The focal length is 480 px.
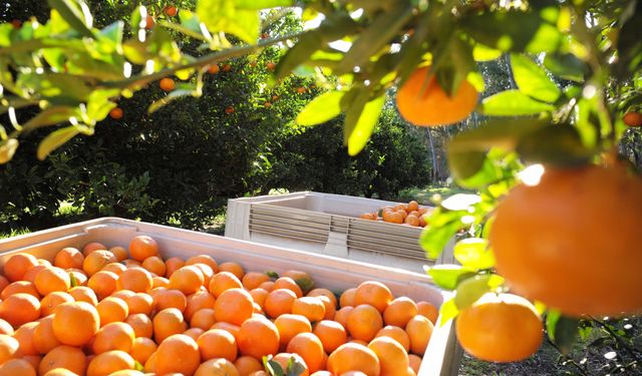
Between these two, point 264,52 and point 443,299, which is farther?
point 264,52

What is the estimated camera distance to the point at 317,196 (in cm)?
395

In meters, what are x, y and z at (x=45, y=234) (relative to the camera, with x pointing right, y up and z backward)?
(-1.06, -0.18, -1.85)

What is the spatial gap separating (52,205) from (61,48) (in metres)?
3.90

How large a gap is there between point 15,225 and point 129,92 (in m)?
4.02

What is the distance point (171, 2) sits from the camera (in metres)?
4.02

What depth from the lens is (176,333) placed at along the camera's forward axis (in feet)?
4.51

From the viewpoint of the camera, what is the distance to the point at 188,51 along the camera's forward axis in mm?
4547

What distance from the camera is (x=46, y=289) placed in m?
1.50

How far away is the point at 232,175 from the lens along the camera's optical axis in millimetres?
4863

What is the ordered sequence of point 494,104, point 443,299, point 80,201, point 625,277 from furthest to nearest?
1. point 80,201
2. point 443,299
3. point 494,104
4. point 625,277

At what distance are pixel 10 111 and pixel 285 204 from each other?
10.0 feet

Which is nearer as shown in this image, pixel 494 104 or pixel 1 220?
pixel 494 104

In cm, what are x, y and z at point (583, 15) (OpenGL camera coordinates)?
(21, 14, -38)

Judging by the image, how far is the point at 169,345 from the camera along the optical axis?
1.20m

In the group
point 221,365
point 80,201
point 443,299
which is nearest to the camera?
point 221,365

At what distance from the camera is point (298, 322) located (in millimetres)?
1395

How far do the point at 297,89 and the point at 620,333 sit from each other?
418 centimetres

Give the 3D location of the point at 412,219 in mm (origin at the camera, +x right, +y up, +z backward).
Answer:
(561, -190, -2949)

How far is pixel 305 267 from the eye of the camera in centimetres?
185

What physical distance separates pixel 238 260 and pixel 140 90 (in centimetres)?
255

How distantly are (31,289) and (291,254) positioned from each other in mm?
881

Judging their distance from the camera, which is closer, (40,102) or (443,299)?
(40,102)
